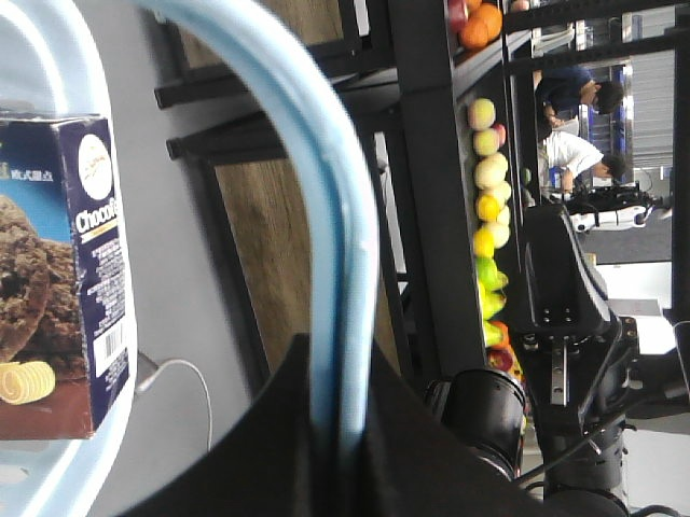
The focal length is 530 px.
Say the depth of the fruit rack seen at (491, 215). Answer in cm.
141.0 cm
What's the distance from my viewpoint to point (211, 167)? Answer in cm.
134.9 cm
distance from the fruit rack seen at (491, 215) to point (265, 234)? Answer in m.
0.596 m
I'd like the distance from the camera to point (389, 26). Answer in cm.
97.2 cm
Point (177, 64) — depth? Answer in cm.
138.7 cm
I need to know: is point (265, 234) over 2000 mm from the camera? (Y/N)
N
